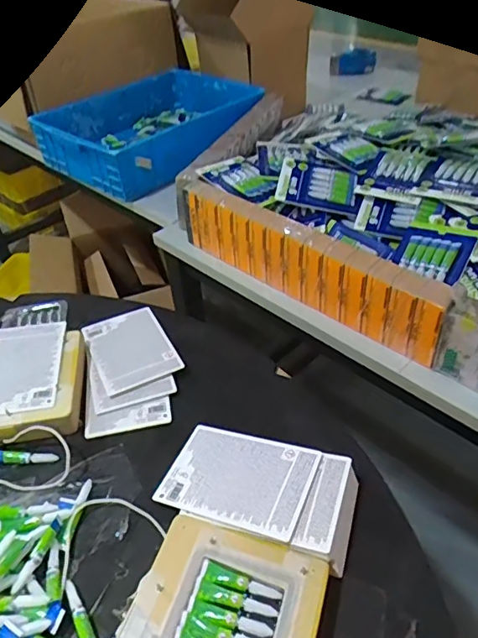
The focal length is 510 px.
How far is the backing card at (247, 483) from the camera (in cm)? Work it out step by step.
Edge pixels: (177, 456), (306, 499)
Real size ≈ 15.8 cm
Size in the image = √((306 − 177)² + (499 − 456)²) = 136 px
Distance from the camera = focal length × real size ÷ size in the image = 510 × 15.8 ÷ 136 = 59.2 cm
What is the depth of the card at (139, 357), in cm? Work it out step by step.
Edge pixels: (93, 366), (167, 336)
Real size ≈ 12.2 cm
Size in the image = √((167 − 93)² + (366 − 336)²) = 80 px
Distance from the camera = focal length × real size ÷ size in the image = 510 × 12.2 ÷ 80 = 77.8 cm
